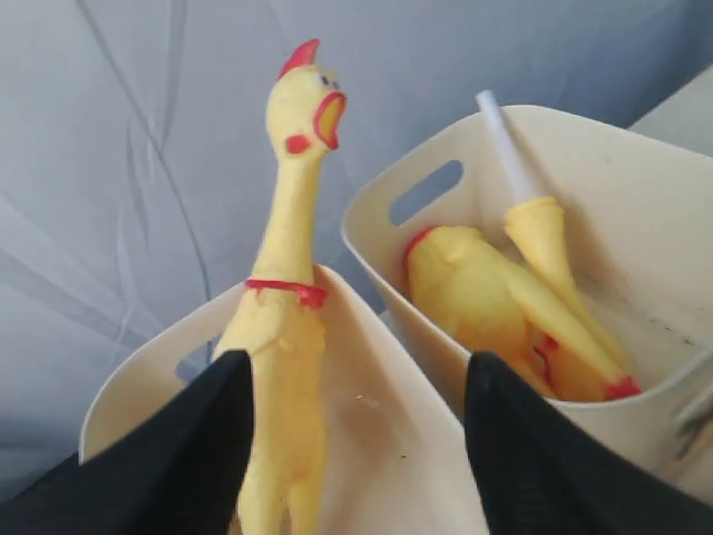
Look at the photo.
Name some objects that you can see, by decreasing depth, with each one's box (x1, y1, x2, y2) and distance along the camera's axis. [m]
- white plastic stick: [476, 90, 544, 205]; 0.411 m
- beige storage bin: [79, 266, 488, 535]; 0.391 m
- beige storage bin: [343, 106, 713, 477]; 0.374 m
- yellow rubber chicken: [404, 226, 638, 401]; 0.357 m
- yellow rubber chicken: [214, 40, 346, 535]; 0.325 m

